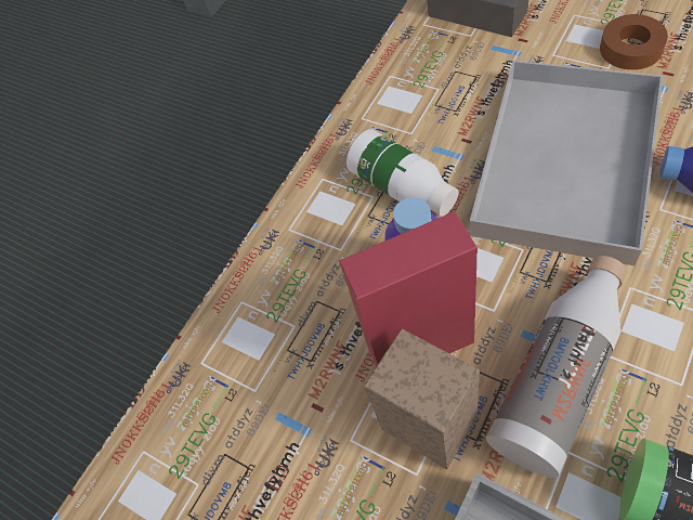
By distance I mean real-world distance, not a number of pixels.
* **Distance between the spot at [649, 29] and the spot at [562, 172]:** 205 mm
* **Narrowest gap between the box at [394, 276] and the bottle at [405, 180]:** 95 mm
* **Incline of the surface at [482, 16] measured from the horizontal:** 90°
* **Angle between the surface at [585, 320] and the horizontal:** 3°
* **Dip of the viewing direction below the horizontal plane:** 58°
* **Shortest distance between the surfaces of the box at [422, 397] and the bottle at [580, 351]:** 16 mm
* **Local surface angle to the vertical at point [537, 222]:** 90°
